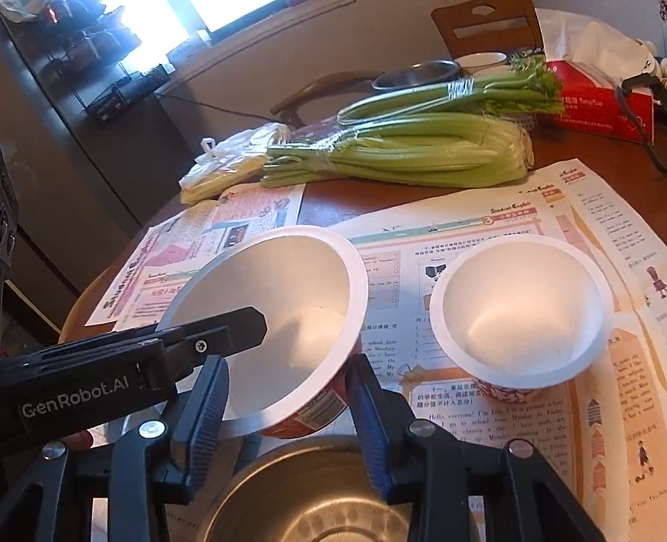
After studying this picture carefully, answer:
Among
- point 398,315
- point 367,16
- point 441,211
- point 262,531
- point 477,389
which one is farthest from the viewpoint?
point 367,16

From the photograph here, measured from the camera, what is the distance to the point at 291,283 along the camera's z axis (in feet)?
0.580

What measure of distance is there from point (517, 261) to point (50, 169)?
3.732ft

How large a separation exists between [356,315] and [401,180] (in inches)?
11.85

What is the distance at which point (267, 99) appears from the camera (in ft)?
4.198

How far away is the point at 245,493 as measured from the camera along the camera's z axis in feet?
0.514

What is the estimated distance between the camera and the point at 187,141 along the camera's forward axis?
1349 mm

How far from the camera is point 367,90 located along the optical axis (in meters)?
1.228

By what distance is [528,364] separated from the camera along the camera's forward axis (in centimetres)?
18.6

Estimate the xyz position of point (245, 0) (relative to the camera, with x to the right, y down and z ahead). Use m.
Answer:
(-0.324, -1.140, 1.067)

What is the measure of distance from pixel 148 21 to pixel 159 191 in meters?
0.839

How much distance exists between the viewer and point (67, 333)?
54.4cm

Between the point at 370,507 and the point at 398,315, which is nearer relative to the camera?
the point at 370,507

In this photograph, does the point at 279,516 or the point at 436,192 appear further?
the point at 436,192

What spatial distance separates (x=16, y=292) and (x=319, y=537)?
180.3 cm

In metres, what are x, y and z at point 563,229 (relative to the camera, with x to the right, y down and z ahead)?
(0.204, -0.036, 0.249)

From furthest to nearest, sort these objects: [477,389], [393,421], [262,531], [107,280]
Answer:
[107,280]
[477,389]
[262,531]
[393,421]

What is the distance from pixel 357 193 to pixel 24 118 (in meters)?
1.000

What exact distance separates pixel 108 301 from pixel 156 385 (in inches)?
20.16

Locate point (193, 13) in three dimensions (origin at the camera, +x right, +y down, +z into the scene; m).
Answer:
(-0.550, -1.111, 1.056)

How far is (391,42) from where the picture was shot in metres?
1.120

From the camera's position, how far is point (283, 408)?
99mm

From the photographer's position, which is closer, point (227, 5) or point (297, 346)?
point (297, 346)
